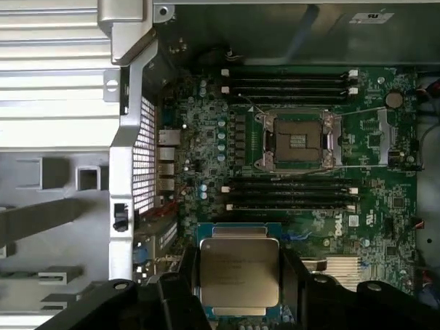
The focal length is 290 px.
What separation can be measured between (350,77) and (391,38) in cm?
6.0

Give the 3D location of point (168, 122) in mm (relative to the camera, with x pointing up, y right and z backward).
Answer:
(51, -61, -345)

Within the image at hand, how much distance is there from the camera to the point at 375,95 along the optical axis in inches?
13.66

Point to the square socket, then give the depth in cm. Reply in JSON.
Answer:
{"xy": [298, 142], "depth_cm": 34.5}

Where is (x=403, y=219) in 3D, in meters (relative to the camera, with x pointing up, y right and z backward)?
(-0.067, 0.223, -0.344)

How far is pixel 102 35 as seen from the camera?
367mm

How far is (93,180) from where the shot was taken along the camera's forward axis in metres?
0.34

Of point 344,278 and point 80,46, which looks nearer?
point 344,278

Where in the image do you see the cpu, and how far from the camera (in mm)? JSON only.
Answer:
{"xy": [239, 275], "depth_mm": 134}

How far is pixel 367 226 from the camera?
1.133ft

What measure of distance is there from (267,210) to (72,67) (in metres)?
0.31

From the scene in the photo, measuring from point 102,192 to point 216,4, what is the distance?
0.26 m

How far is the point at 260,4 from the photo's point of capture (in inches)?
7.88

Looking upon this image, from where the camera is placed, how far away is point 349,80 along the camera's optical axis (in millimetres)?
334

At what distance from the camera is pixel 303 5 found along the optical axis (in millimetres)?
204

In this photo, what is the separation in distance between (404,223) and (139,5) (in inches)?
14.33

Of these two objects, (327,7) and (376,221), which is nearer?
(327,7)

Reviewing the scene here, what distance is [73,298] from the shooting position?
1.154ft

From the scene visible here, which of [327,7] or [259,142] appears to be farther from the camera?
[259,142]
